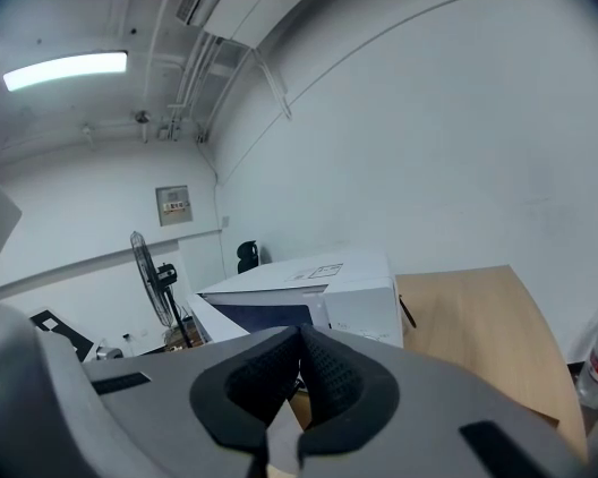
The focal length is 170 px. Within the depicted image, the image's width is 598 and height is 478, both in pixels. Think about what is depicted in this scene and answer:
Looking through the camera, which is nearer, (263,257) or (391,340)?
(391,340)

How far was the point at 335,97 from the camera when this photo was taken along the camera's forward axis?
1.02 metres

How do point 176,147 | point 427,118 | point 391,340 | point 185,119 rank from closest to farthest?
point 391,340 → point 427,118 → point 185,119 → point 176,147

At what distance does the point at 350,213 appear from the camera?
1.14m

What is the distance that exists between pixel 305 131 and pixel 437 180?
40.61 inches

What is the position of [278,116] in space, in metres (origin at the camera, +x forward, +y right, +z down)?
(1.451, -0.200, -1.182)

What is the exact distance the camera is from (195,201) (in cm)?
253.8

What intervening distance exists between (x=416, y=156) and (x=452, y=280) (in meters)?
0.65

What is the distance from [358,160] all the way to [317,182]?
366 mm

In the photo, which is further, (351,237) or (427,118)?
(351,237)

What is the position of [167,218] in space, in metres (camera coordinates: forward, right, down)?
(2.226, -1.992, -0.320)

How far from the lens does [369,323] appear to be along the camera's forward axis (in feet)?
0.63

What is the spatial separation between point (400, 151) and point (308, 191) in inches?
29.15

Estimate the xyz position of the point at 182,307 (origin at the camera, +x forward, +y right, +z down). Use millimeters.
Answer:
(2248, -1778, 1050)

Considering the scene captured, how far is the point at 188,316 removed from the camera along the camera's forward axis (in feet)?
7.27

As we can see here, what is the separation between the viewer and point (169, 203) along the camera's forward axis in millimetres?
2263

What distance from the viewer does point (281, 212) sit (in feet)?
5.44

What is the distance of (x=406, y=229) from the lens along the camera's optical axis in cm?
89.1

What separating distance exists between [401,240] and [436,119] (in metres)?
0.69

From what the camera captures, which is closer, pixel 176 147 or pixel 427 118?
pixel 427 118

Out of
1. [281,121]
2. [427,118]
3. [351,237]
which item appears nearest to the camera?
[427,118]

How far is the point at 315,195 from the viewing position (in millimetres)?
1326

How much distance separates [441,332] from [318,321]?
39.0 centimetres
